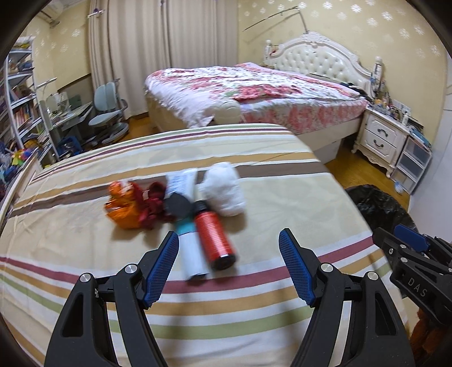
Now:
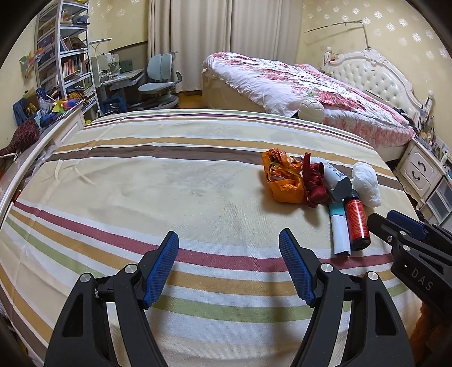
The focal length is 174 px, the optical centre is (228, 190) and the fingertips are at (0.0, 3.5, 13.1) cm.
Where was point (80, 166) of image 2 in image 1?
[26, 220]
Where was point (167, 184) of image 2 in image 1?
[66, 226]
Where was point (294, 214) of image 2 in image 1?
[135, 238]
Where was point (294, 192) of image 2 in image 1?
[125, 219]
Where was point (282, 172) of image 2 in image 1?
[117, 203]
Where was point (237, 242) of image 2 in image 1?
[91, 266]
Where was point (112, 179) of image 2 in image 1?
[41, 227]
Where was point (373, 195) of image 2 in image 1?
[224, 203]
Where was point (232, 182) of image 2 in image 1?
[99, 217]
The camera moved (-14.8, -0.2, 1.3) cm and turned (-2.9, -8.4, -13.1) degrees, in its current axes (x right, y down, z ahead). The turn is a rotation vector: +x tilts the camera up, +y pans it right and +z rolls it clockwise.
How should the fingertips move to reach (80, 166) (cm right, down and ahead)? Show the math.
Match in image 1: (26, 220)
Lens distortion: too large to triangulate
Estimated depth ≈ 20.2 cm
Right of the camera ≈ -23.8 cm
Down from the camera ≈ -3.7 cm
Offset = (right, down, depth) - fingertips = (-23.8, -3.7, 20.2) - (0.0, 3.5, 13.1) = (-23.8, -7.2, 7.1) cm
If I closed now, would that point be between the fingertips? no
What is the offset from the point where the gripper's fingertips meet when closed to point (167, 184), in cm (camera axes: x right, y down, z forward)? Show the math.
Match in image 1: (66, 226)
Lens distortion: too large to triangulate
Estimated depth ≈ 18.4 cm
Right of the camera ≈ -6.8 cm
Down from the camera ≈ -0.6 cm
Offset = (right, down, depth) - fingertips = (-6.8, -0.6, 18.4) - (0.0, 3.5, 13.1) = (-6.8, -4.1, 5.3) cm
If I closed now, would that point be between the fingertips? no
